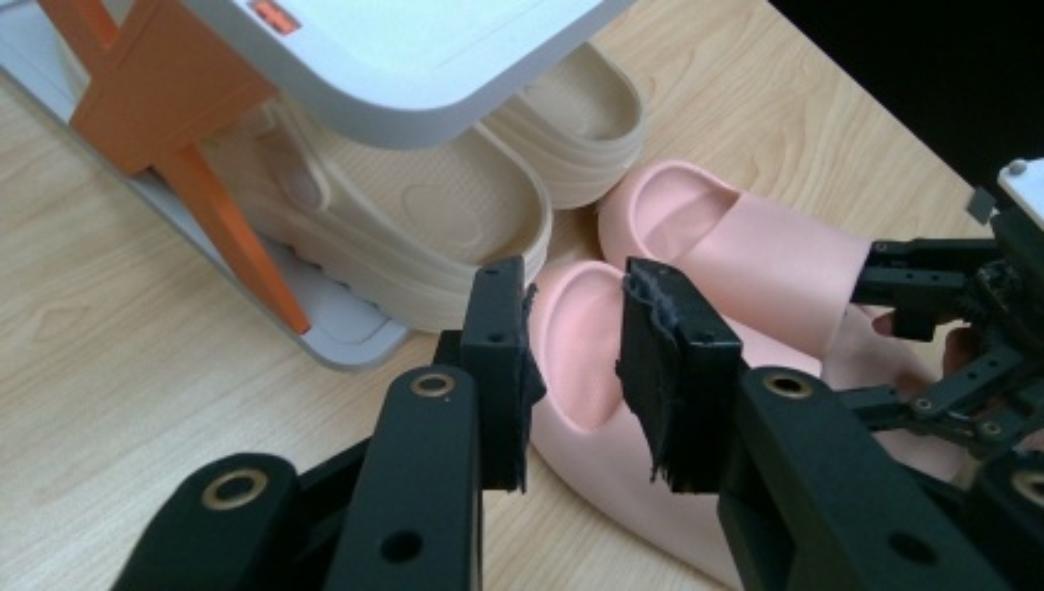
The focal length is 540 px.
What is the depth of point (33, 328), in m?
0.215
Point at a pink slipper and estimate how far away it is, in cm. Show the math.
Position in the image: (769, 264)
Opposite edges: (607, 199), (847, 301)
Size in the image = √((847 − 607)² + (301 − 199)²) = 261 px
Real size ≈ 13.2 cm
Distance = focal length × real size ÷ size in the image = 540 × 13.2 ÷ 261 = 27.3 cm
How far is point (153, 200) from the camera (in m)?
0.241
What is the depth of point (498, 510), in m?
0.242
